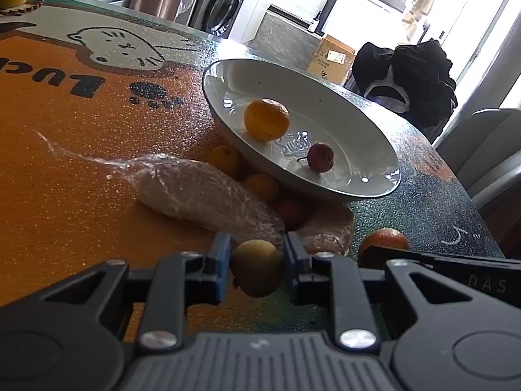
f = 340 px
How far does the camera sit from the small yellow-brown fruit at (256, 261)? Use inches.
5.0
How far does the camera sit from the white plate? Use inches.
12.6
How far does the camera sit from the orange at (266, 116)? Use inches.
11.3
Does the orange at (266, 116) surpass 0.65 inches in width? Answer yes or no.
Yes
